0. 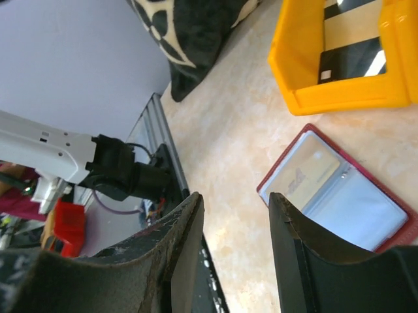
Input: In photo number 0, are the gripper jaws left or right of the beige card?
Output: left
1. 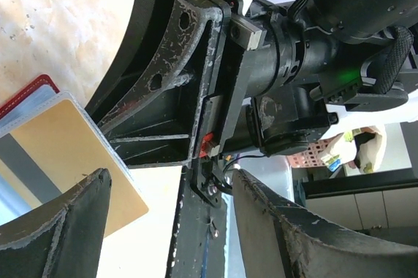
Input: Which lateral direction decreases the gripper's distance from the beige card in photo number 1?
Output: left
